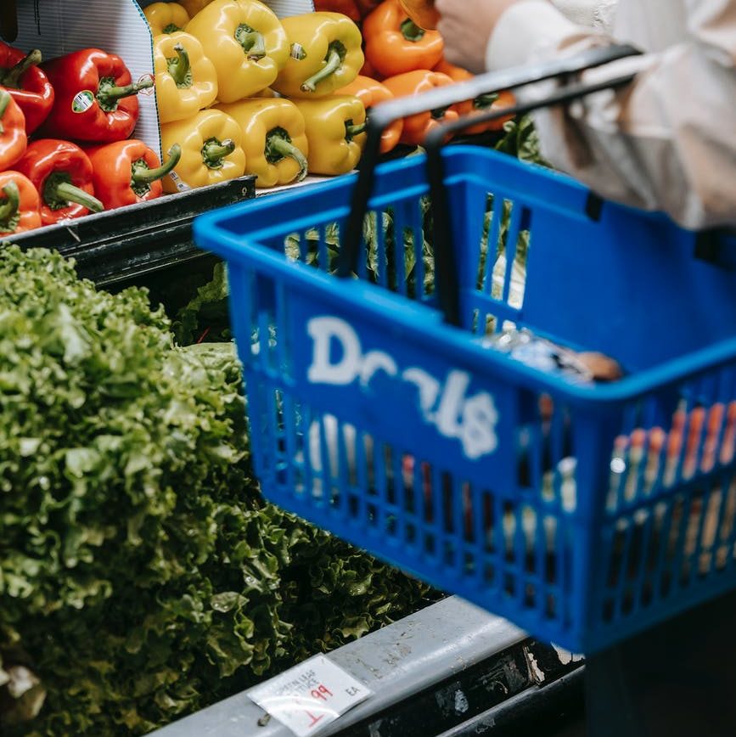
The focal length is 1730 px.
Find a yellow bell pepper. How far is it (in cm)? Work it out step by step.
Position in the image: (182, 76)
Opposite edges: (177, 32), (188, 117)
Span in the image = sqrt((188 - 177)**2 + (117 - 32)**2) = 86 px
Real span ~ 7.9 cm
Depth = focal length * real span / span in the image = 1730 * 7.9 / 86 = 158.9 cm
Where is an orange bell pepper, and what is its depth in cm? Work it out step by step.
Position in the image: (478, 102)
Opposite edges: (439, 63), (502, 126)
Span in the image = sqrt((502 - 439)**2 + (126 - 63)**2) = 89 px
Real span ~ 9.7 cm
Depth = focal length * real span / span in the image = 1730 * 9.7 / 89 = 188.6 cm
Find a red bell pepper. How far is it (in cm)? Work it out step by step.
Position in the image: (92, 97)
Opposite edges: (42, 67), (135, 123)
Span in the image = sqrt((135 - 42)**2 + (123 - 67)**2) = 109 px
Real span ~ 9.5 cm
Depth = focal length * real span / span in the image = 1730 * 9.5 / 109 = 150.8 cm
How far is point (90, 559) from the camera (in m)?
1.143
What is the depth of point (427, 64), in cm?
183.7
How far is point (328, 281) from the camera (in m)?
0.946
